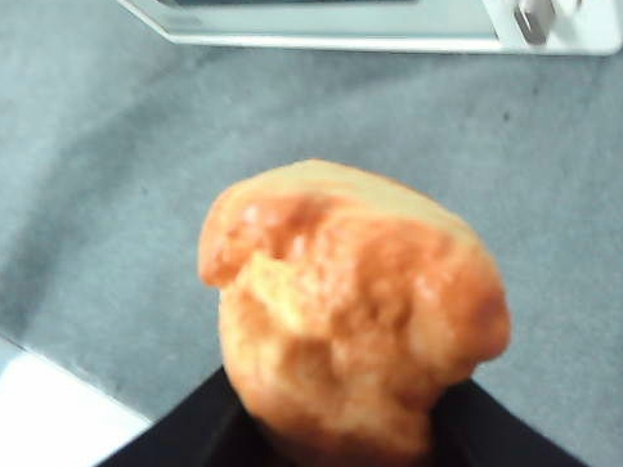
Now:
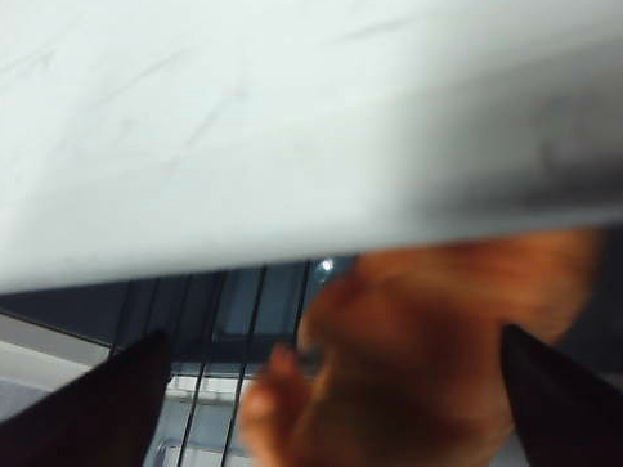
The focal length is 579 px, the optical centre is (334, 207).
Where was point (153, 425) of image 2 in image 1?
on the gripper
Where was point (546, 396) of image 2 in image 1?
on the gripper
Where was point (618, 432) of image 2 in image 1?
on the gripper
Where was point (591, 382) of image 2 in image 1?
on the gripper
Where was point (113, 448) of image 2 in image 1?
on the gripper
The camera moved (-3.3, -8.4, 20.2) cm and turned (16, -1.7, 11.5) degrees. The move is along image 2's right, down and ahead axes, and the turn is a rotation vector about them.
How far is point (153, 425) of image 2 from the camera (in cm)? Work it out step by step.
Match in image 1: it moves with the camera, so can't triangulate
Estimated depth ≈ 11.4 cm
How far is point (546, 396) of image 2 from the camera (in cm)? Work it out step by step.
Match in image 1: it moves with the camera, so can't triangulate
Estimated depth ≈ 9.9 cm
